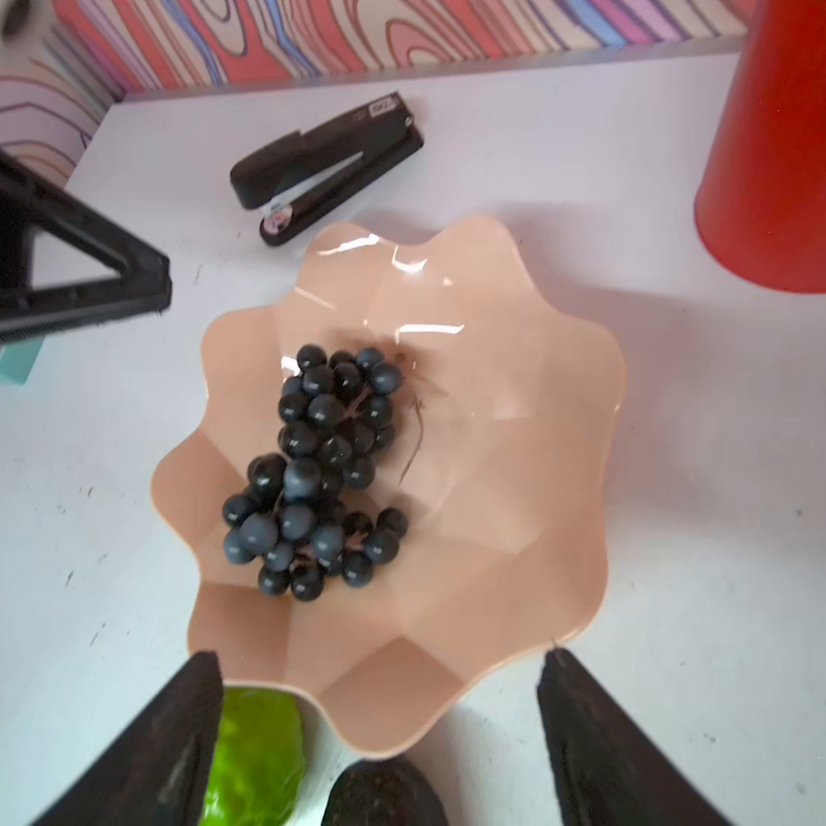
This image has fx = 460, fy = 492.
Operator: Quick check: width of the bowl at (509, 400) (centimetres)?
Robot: That'd be about 23.8cm.
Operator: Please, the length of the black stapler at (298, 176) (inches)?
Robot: About 5.6in.
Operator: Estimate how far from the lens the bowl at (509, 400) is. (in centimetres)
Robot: I'd estimate 25.5cm.
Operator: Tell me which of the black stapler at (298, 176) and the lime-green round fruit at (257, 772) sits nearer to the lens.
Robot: I'd say the lime-green round fruit.
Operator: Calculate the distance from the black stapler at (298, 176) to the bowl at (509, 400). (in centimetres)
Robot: Looks like 23.7cm.
